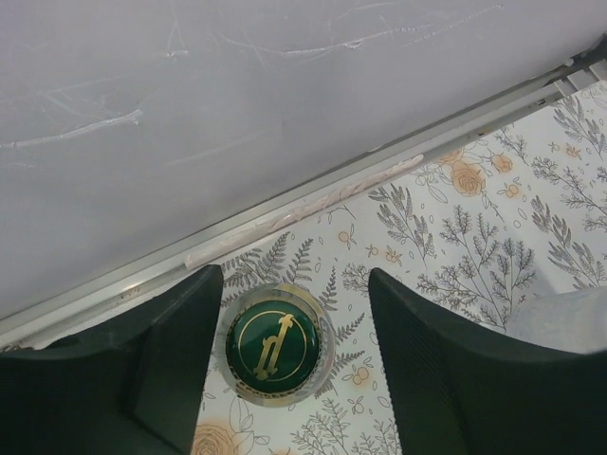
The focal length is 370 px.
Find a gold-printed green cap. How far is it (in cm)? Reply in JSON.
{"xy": [272, 350], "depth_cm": 9.9}
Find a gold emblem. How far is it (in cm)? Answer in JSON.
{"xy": [264, 372], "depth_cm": 9.8}
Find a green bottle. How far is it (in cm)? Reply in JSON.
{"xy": [275, 332], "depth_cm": 10.1}
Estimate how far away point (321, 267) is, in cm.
29.8
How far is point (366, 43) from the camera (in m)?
0.204
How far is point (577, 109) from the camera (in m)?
0.351
